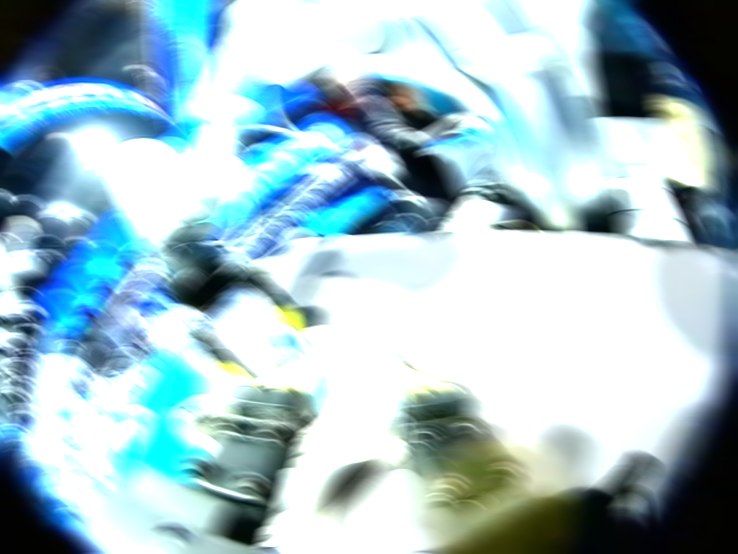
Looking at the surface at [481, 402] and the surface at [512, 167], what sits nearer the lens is the surface at [481, 402].
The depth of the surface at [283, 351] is 44.1 centimeters.
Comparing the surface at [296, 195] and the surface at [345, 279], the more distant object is the surface at [296, 195].
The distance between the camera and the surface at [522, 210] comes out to 63.2 centimeters.
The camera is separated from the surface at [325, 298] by 50.1 centimeters.
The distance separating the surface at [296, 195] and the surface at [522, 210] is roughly 228.2 centimeters.
